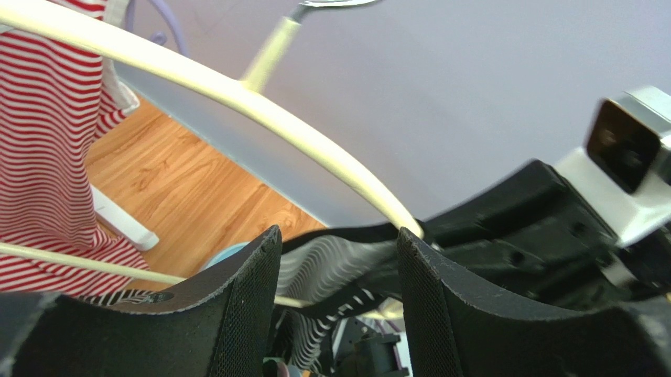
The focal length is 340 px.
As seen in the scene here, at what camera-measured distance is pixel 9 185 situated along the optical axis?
354 millimetres

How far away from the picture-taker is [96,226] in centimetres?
44.4

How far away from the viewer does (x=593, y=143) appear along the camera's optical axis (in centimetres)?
19.1

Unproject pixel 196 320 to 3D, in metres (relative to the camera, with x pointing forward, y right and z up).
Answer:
(0.062, -0.026, -0.024)

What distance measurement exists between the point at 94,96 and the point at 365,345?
1.515ft

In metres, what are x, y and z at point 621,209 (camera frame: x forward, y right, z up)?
(0.180, 0.150, -0.010)

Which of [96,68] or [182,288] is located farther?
[96,68]

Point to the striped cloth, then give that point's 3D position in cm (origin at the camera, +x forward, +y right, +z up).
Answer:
(331,263), at (20.0, -0.5, -4.2)

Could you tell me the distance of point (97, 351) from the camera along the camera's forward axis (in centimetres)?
4.2

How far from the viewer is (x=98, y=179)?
568 millimetres

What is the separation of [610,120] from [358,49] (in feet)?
1.431

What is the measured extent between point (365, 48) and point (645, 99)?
1.432 feet

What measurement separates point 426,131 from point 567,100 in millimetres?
213

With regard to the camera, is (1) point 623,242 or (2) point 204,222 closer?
(1) point 623,242

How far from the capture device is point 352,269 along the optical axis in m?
0.194

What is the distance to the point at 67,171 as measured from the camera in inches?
13.54

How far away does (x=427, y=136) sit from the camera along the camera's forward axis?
1.998ft

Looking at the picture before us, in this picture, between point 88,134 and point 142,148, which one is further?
point 142,148
